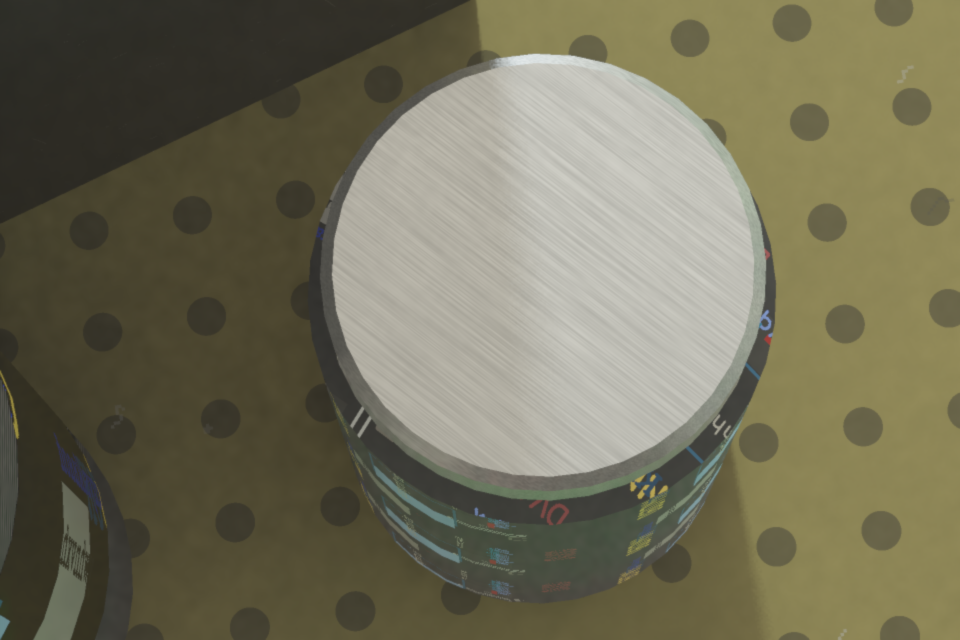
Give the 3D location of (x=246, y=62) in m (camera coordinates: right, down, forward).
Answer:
(-0.046, -0.051, 0.642)

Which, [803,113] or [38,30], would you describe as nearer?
[38,30]

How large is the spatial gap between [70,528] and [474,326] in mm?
94

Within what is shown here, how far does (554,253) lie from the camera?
50.9 cm

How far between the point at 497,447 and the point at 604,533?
0.161 ft

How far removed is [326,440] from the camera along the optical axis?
659 millimetres

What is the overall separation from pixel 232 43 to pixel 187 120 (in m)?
0.039

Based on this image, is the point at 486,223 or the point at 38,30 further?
the point at 38,30

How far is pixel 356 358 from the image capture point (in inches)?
19.94

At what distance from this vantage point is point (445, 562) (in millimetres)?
612

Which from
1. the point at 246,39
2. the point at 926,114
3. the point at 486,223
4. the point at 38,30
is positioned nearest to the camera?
the point at 486,223

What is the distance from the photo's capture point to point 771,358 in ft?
2.169

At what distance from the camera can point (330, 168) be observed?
2.195ft

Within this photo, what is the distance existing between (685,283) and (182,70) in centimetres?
15.4

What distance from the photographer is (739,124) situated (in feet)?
2.198

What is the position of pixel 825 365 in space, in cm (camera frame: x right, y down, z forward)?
(7.0, 0.9, 66.1)

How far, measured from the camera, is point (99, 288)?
2.181 feet

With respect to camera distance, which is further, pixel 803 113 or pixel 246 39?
pixel 803 113

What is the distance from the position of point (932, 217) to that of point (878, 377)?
0.035 meters

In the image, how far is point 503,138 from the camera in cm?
51.3

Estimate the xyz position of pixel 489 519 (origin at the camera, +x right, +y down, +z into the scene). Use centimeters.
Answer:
(0.2, 3.2, 52.3)

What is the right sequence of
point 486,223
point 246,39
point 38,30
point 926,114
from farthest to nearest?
point 926,114 > point 246,39 > point 38,30 > point 486,223

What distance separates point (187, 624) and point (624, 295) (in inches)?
6.99
